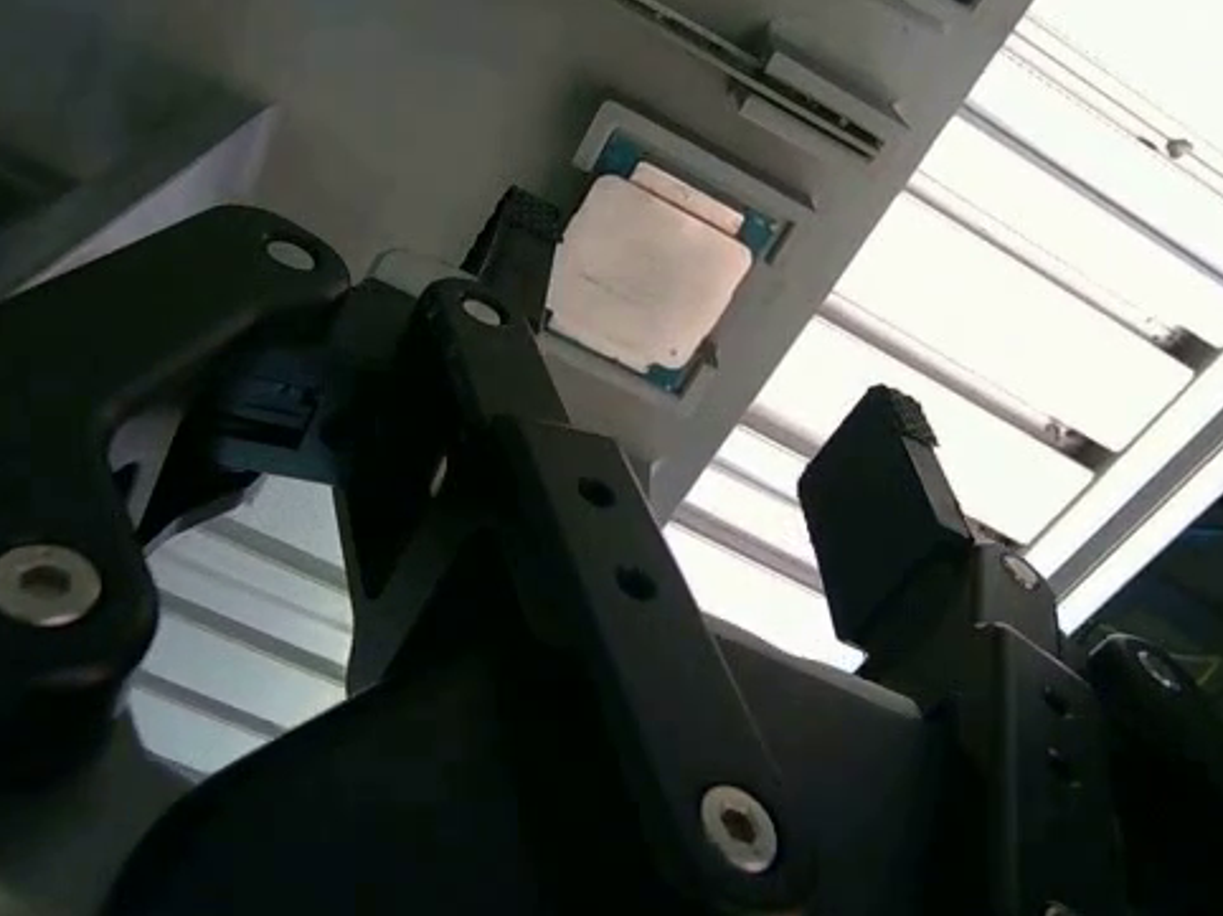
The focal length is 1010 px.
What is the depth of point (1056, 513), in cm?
30.0
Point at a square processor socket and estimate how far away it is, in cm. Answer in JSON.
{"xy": [653, 257], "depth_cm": 23.9}
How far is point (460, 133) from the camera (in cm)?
24.1
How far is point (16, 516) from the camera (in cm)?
6.5
